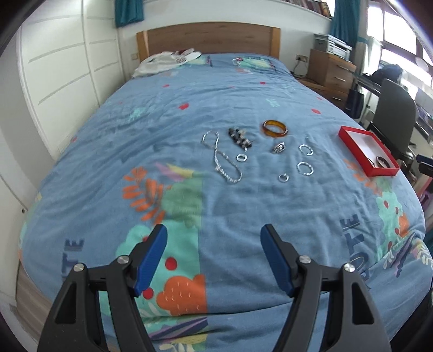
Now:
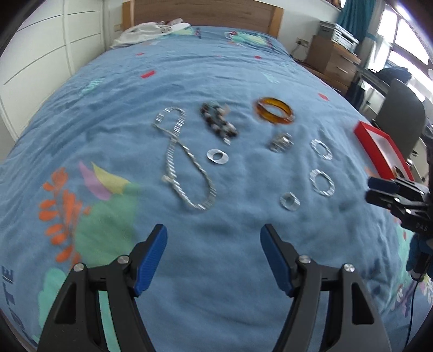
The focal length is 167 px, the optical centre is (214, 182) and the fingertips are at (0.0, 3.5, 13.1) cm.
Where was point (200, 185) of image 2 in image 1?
[234, 172]
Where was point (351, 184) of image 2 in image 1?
[327, 169]
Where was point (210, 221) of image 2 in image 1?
[241, 187]
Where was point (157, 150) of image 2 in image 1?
[208, 155]
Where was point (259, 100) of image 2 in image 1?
[264, 123]
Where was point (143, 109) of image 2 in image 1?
[191, 132]
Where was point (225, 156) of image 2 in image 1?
[246, 157]
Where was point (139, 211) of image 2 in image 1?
[204, 184]
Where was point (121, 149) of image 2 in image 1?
[186, 155]
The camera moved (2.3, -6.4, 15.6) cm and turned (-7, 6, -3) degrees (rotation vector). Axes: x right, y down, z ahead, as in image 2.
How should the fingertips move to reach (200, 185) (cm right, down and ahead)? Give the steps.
Same point in image 1: (234, 172)
Lens distortion: small
With the camera's turn undone = (234, 172) rotated by (7, -6, 3) degrees = (218, 152)
Disparity in y = 152 − 185 = -33 px
Pixels from centre = 152 − 182 = -30 px
Depth = (focal length × move down − pixels from centre × move ahead) / disparity = (167 × (-6.4) − (-30) × 15.6) / (-33) = (-1068.8 − (-468)) / (-33) = -600.8 / (-33) = 18.2 cm
Right of the camera = (x − centre x) × depth / focal length = (200 − 214) × 18.2 / 167 = -1.5 cm
Down from the camera = (y − centre y) × depth / focal length = (185 − 182) × 18.2 / 167 = 0.3 cm
Offset = (right, down, depth) − fingertips = (-1.5, 0.3, 18.2) − (0.0, 3.5, 13.1) = (-1.5, -3.2, 5.1) cm
If I closed now, would that point be between the fingertips? no
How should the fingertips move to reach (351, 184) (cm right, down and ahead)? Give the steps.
Same point in image 1: (327, 169)
Lens distortion: too large to triangulate
Estimated depth ≈ 19.6 cm
Right of the camera ≈ 21.4 cm
Down from the camera ≈ 0.4 cm
Offset = (right, down, depth) − fingertips = (21.4, 0.4, 19.6) − (0.0, 3.5, 13.1) = (21.4, -3.1, 6.5) cm
If I closed now, would that point be between the fingertips? no
